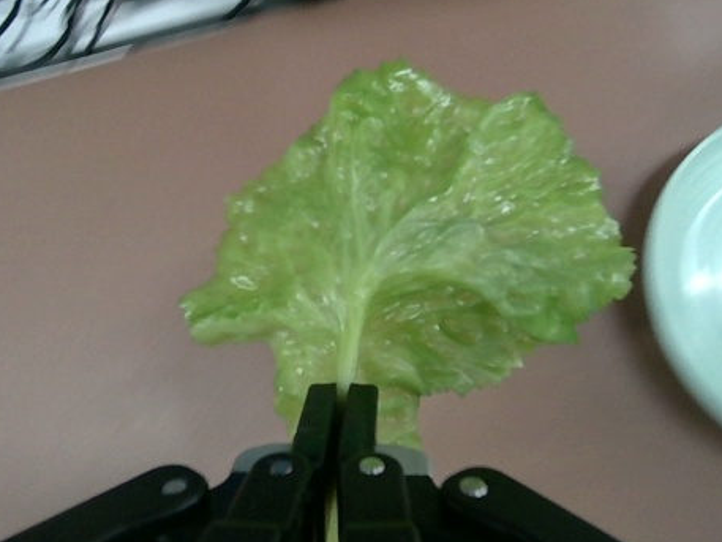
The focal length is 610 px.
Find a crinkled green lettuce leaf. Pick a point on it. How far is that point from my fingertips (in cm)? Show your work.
Where the fingertips would meet: pixel (340, 443), depth: about 16.4 cm
Crinkled green lettuce leaf: pixel (428, 237), depth: about 17.4 cm
Forward = object depth - fingertip depth = 17.4 - 16.4 = 1.0 cm
Right of the fingertips: about 2.4 cm
Down from the fingertips: about -5.5 cm
Total distance = sqrt(forward^2 + right^2 + down^2) = sqrt(1.0^2 + 2.4^2 + (-5.5)^2) = 6.1 cm
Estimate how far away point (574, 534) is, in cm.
9.9
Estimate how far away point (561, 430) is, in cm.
34.0
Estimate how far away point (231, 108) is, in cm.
40.3
